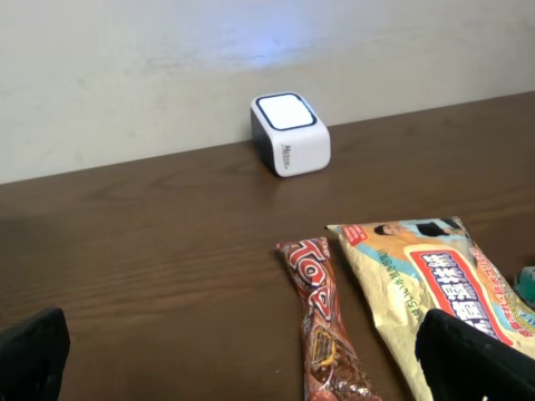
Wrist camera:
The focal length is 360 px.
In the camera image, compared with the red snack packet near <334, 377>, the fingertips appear higher.
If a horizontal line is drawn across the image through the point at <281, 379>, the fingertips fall above it.
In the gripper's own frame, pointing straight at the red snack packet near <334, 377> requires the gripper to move down.
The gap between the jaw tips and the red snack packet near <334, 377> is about 7 in.
